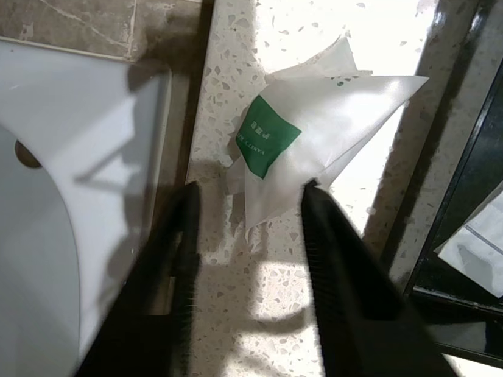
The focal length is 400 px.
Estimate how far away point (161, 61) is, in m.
0.437
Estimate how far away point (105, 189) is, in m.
0.454
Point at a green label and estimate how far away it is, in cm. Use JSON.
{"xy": [268, 134], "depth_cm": 16.4}
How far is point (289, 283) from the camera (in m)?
0.212
